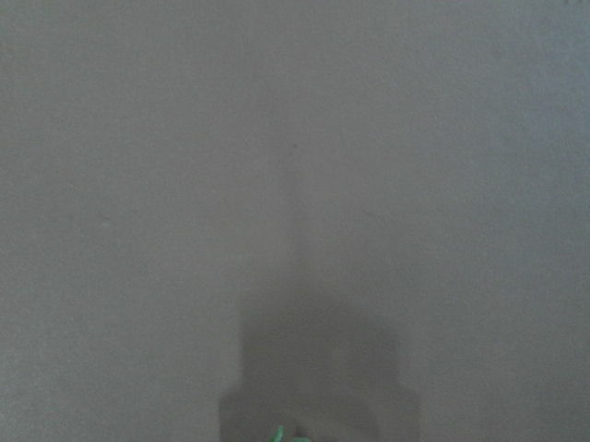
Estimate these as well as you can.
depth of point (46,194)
Somewhere near 153 mm.
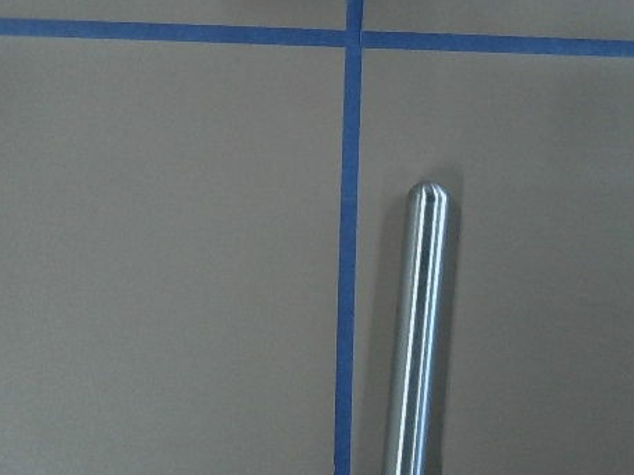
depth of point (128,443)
Somewhere near 388 mm.
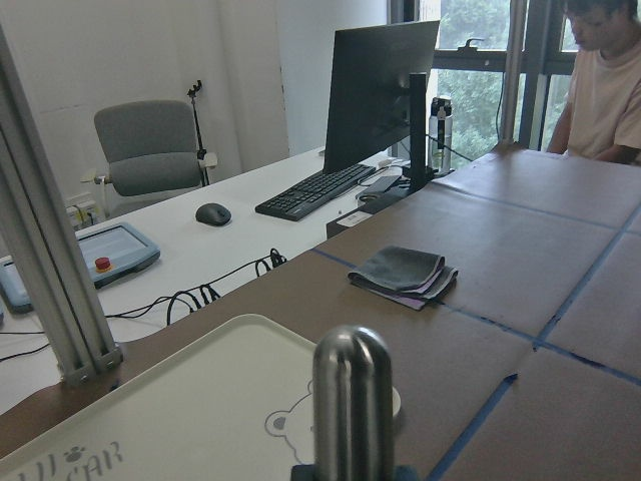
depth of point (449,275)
Somewhere near 718 mm.
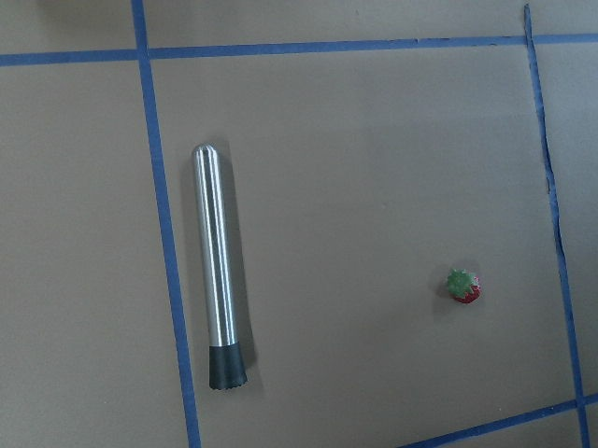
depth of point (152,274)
Somewhere near 376 mm.
